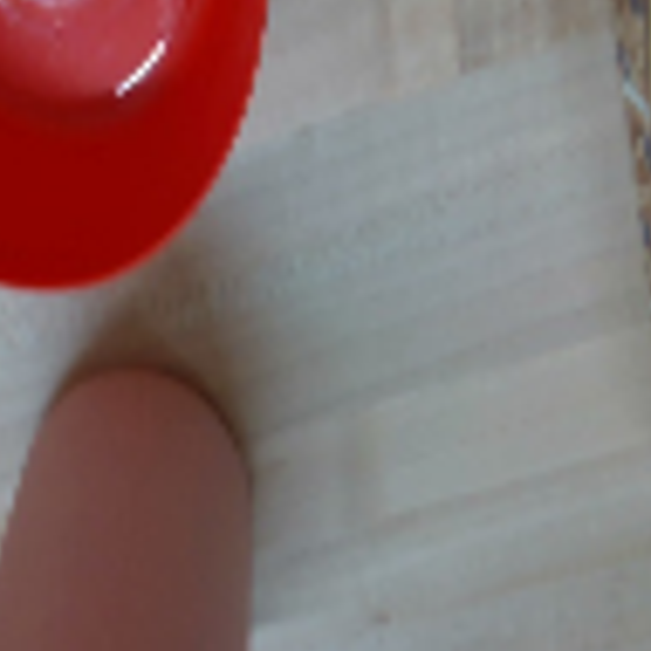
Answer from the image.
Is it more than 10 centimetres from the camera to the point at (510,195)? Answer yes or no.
Yes.
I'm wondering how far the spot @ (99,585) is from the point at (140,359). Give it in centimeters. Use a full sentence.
The direct distance between the point at (140,359) and the spot @ (99,585) works out to 7.0 centimetres.
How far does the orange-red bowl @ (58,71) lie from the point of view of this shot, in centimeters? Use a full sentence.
In this image, the depth of the orange-red bowl @ (58,71) is roughly 22.4 centimetres.
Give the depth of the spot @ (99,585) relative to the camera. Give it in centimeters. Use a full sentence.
The spot @ (99,585) appears at a camera distance of 19.2 centimetres.
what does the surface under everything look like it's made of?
light wood, by the look of it
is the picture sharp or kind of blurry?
it's pretty blurry and low-res.
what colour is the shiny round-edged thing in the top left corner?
bright red
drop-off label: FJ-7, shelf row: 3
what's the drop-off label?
FJ-7
